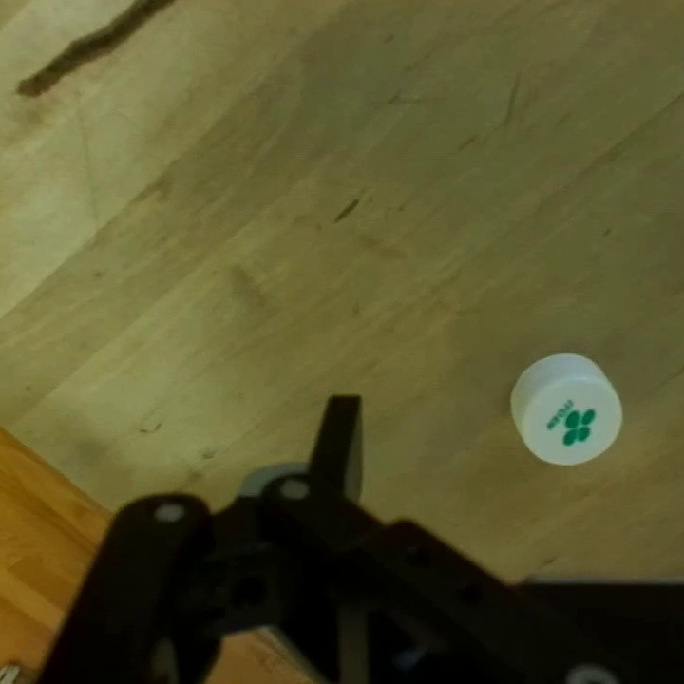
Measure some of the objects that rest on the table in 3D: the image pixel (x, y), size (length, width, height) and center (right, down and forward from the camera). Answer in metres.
- white bottle cap: [565, 409]; [0.029, 0.029, 0.016]; [0.064, 0.018, 0.199] m

